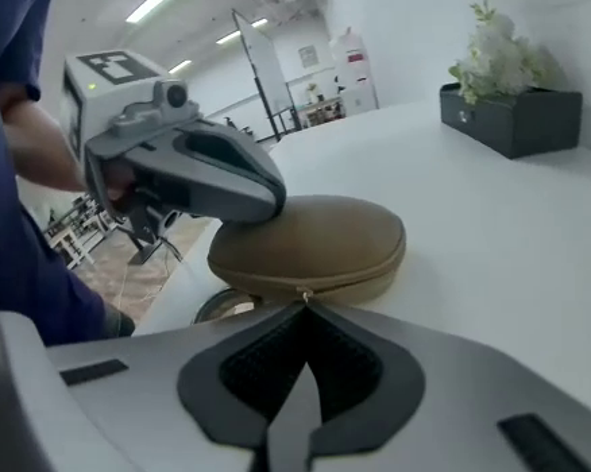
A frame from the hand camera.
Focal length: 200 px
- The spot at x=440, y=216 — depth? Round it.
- approx. 0.16 m
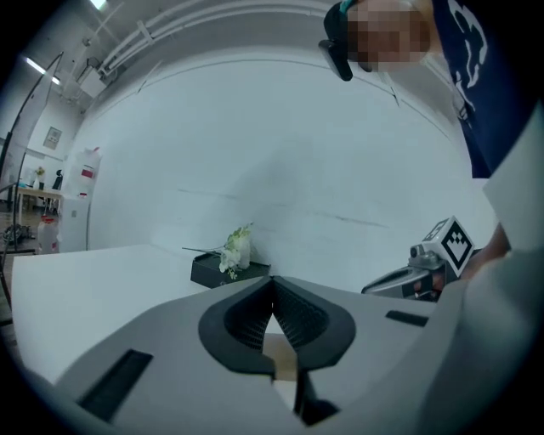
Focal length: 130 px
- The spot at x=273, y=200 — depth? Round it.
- approx. 0.52 m
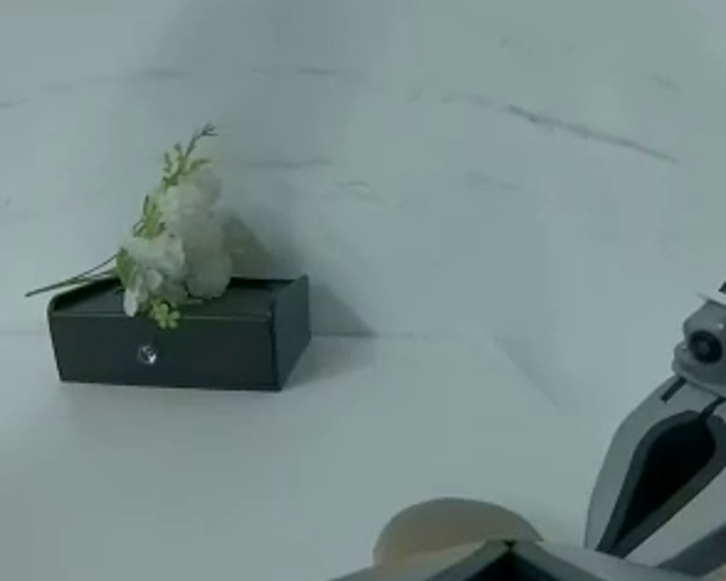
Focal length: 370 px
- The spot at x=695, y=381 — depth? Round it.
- approx. 0.12 m
